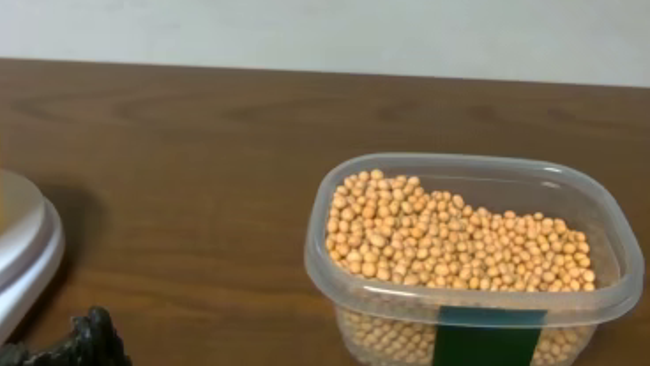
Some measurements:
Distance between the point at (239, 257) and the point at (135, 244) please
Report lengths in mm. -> 69 millimetres
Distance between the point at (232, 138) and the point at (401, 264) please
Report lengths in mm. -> 269 millimetres
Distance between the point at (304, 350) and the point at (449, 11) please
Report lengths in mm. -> 407 millimetres
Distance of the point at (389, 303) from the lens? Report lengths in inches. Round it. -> The depth is 10 inches.
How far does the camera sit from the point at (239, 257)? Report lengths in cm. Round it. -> About 37 centimetres.
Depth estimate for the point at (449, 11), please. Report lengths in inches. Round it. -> 23 inches from the camera.
